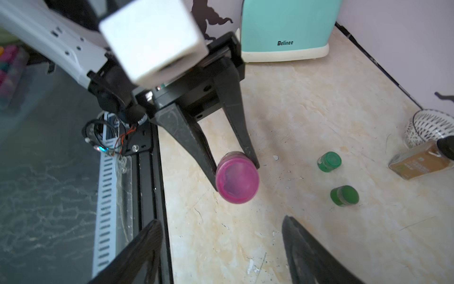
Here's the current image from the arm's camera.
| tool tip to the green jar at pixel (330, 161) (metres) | 0.328 |
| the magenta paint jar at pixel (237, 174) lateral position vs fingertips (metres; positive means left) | -0.011 |
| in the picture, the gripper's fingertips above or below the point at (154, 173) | below |
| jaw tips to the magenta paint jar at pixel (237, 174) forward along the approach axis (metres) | 0.031 |
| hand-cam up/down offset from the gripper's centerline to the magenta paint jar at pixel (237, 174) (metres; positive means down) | -0.012 |
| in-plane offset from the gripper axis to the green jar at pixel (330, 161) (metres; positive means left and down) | -0.225, 0.103 |
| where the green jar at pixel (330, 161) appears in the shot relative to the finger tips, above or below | above |
